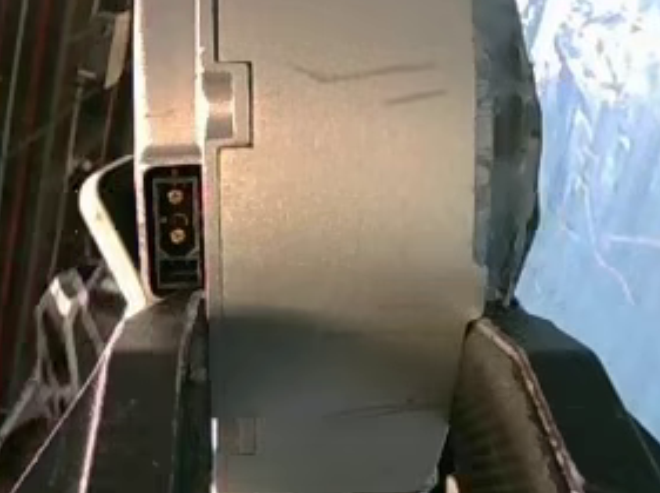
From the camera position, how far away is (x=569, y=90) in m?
0.47

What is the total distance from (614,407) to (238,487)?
0.04 meters

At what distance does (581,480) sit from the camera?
0.07m

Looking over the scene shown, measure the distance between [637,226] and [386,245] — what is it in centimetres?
30.2

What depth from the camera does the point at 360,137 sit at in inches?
3.39

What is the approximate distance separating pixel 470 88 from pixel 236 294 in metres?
0.03

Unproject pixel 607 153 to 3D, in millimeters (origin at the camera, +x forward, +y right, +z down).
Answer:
(410, 116, -39)

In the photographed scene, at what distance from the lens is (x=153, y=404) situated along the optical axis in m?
0.07

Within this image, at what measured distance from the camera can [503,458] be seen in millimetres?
79

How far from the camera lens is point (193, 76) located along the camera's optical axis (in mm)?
103

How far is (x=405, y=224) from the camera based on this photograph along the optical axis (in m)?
0.09

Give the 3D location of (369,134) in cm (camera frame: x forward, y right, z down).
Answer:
(8.6, 0.3, -1.0)

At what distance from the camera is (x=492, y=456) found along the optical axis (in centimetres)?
8.2

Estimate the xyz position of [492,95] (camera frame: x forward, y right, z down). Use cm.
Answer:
(8.9, 1.5, -1.4)

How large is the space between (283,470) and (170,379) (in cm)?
2.9

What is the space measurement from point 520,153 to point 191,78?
37 mm

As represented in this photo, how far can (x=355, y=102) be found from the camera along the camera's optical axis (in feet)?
0.28
